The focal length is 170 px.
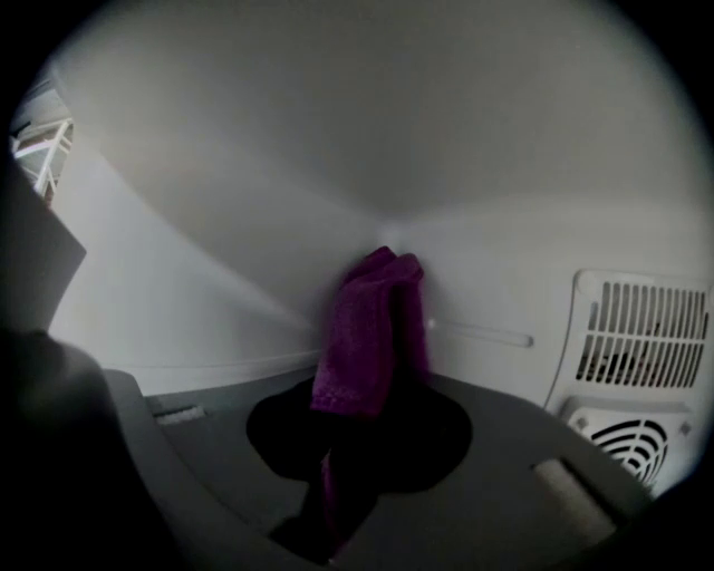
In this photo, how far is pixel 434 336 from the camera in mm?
102

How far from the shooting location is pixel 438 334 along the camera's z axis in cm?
10.1

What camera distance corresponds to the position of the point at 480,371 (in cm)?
7.1

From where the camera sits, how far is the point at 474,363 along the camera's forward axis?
7.4 centimetres

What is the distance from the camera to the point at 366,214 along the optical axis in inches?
4.39
